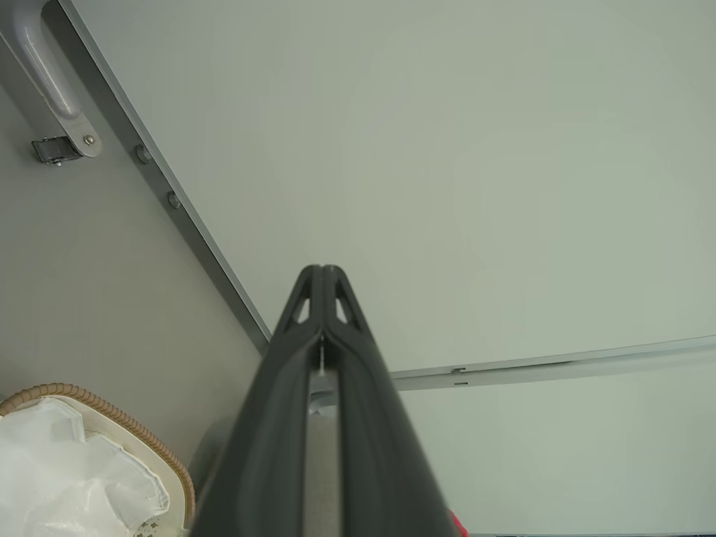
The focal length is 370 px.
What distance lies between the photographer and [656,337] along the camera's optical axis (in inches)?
30.29

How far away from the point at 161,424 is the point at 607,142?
814mm

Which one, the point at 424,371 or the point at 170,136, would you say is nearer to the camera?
the point at 170,136

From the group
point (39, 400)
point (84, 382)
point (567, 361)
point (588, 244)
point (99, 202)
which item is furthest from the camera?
point (567, 361)

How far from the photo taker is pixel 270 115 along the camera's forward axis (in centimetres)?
54.1

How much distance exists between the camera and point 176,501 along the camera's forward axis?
0.436 meters

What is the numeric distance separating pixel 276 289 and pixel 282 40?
46.3 cm

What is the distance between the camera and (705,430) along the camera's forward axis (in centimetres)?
93.5

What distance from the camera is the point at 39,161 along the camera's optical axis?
0.452m

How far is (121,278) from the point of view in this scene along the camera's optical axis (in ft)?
1.828

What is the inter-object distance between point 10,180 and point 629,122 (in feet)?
2.748

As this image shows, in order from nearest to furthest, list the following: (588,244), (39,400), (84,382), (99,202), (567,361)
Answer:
(39,400) < (84,382) < (99,202) < (588,244) < (567,361)

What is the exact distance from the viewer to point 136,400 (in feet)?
1.781

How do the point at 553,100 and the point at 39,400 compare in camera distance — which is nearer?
the point at 39,400

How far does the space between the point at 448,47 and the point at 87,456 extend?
67.0 centimetres

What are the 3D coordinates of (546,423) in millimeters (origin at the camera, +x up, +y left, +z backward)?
(-386, -469, -963)

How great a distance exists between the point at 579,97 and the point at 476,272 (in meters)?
0.318

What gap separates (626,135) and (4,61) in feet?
2.857

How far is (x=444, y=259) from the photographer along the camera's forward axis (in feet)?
2.261

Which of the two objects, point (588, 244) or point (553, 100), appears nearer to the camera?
point (553, 100)

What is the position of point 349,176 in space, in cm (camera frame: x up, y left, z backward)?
(15.4, 1.3, -59.8)

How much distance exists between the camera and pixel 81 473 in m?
0.379

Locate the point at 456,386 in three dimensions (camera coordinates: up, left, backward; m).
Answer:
(-0.282, -0.235, -0.906)
